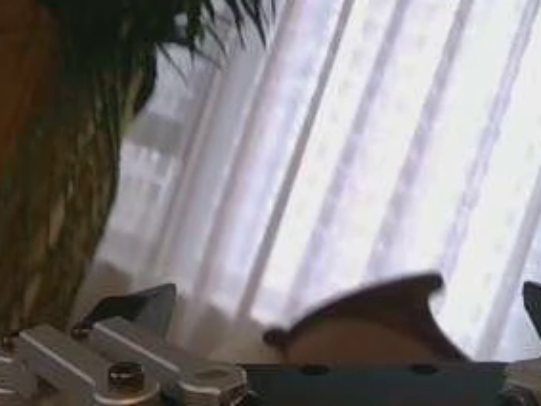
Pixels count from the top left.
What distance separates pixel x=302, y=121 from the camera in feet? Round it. 8
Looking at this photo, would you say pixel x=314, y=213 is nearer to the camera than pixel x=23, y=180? No
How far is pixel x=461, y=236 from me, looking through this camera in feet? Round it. 8
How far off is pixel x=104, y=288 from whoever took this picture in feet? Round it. 8
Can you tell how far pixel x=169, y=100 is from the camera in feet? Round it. 8
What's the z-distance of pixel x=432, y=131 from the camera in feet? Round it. 8
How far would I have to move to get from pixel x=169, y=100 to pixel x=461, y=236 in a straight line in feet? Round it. 3
